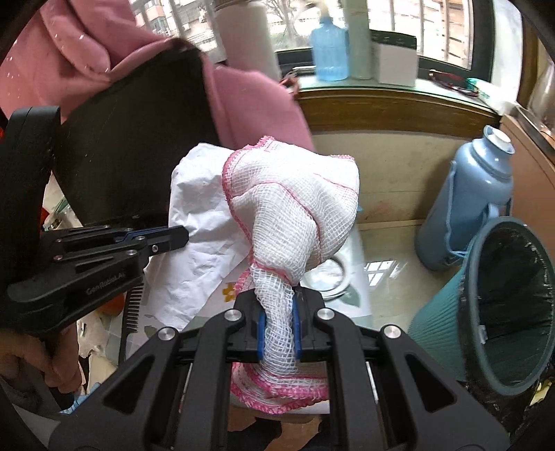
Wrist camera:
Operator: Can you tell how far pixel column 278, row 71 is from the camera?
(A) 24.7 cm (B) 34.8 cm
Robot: B
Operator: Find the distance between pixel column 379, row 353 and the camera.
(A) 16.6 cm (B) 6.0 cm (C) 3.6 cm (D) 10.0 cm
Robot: B
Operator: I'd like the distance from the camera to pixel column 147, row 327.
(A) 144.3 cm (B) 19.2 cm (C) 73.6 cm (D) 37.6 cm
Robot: D
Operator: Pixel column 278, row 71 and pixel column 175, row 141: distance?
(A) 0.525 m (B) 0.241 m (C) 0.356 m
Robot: B
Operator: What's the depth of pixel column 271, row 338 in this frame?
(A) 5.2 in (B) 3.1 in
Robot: B
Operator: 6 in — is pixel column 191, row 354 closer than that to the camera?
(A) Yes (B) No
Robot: A
